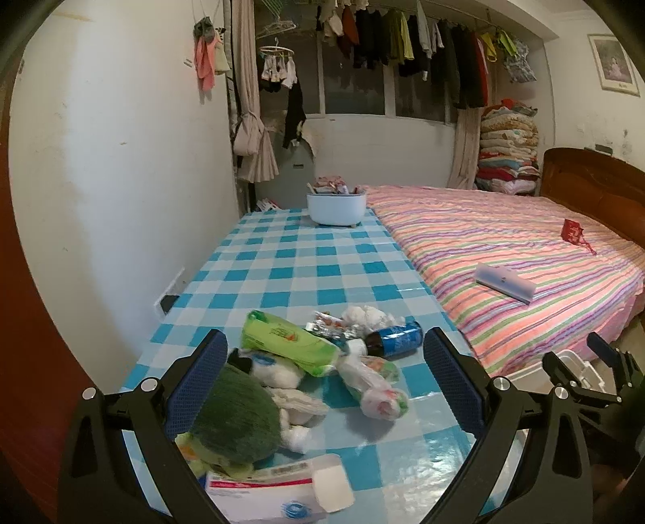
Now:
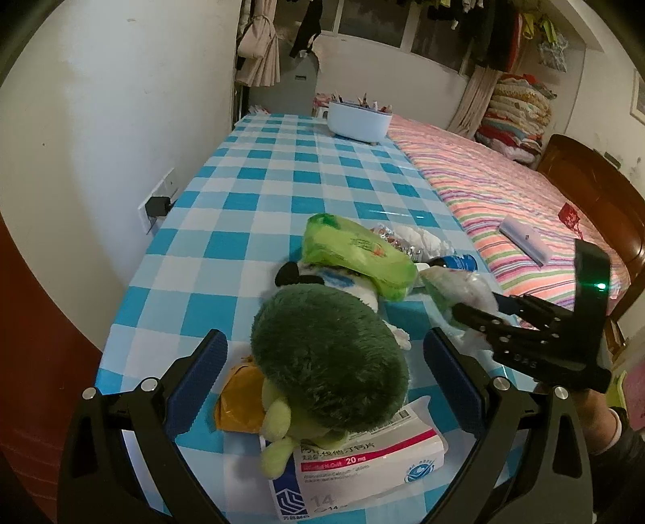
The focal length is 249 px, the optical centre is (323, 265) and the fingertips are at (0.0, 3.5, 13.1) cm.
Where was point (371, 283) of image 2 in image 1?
[291, 362]
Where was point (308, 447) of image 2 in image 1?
[218, 472]
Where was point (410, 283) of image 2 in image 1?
[329, 360]
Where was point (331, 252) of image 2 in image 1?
[254, 340]
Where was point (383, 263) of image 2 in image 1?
[294, 346]
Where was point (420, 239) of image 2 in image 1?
[363, 316]
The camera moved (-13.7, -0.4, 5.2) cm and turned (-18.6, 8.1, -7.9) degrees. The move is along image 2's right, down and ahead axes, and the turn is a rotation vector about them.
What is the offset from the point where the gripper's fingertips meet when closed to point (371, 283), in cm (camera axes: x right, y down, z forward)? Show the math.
Match in image 1: (291, 362)
Lens distortion: small
With the camera's turn undone = (291, 362) rotated by (18.6, -8.1, 7.9) degrees = (250, 271)
Shift in x = 250 - 371 = -121 px
Pixels from centre = 250 - 323 = -73 px
Depth = (focal length * move right - pixels from centre * move ahead) / shift = (249 * (-13.7) - (-73) * 5.2) / (-121) = (-3411.3 - (-379.6)) / (-121) = -3031.7 / (-121) = 25.1 cm
Right of the camera = (x - centre x) * depth / focal length = (371 - 323) * 25.1 / 249 = 4.8 cm
Down from the camera = (y - centre y) * depth / focal length = (283 - 265) * 25.1 / 249 = 1.8 cm
Offset = (right, down, depth) - fingertips = (4.8, 1.8, 25.1) - (0.0, 3.5, 13.1) = (4.8, -1.7, 12.0) cm
Between the fingers? no
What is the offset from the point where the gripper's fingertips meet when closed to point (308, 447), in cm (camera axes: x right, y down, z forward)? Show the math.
Match in image 1: (218, 472)
Lens distortion: too large to triangulate
Depth by eye ≈ 14.0 cm
Right of the camera ≈ -1.1 cm
Down from the camera ≈ 12.8 cm
Offset = (right, down, depth) - fingertips = (-1.1, 12.8, 14.0) - (0.0, 3.5, 13.1) = (-1.1, 9.3, 0.9) cm
Between the fingers? no
